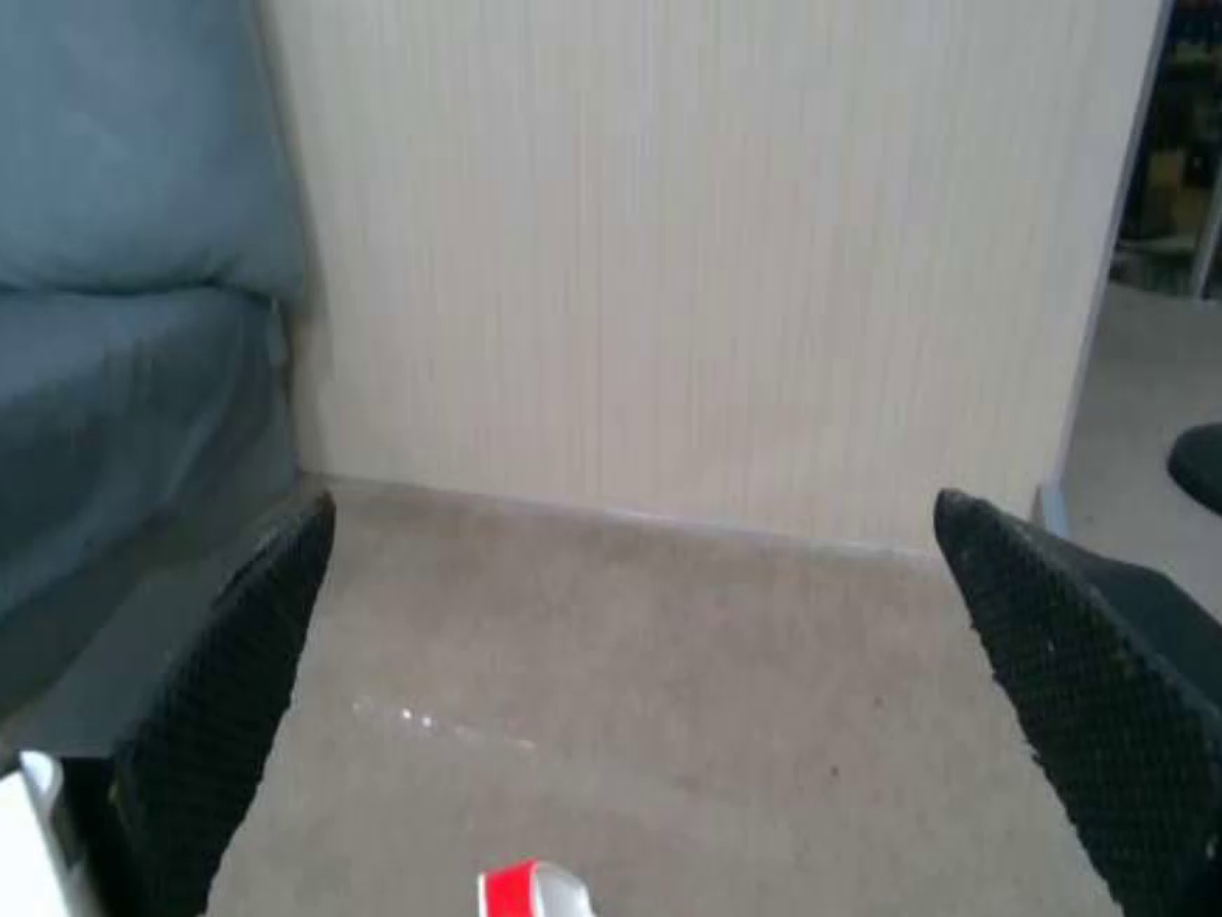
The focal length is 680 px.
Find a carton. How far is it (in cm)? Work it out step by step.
Position in the image: (537, 907)
Endpoints: (478, 908), (592, 906)
Span in pixels = sqrt((592 - 478)**2 + (908 - 906)**2) = 114 px
Real span ~ 10.1 cm
Depth = focal length * real span / span in pixels = 680 * 10.1 / 114 = 60.2 cm
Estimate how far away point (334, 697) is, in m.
0.842
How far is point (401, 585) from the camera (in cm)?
101.8
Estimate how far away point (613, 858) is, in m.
0.657
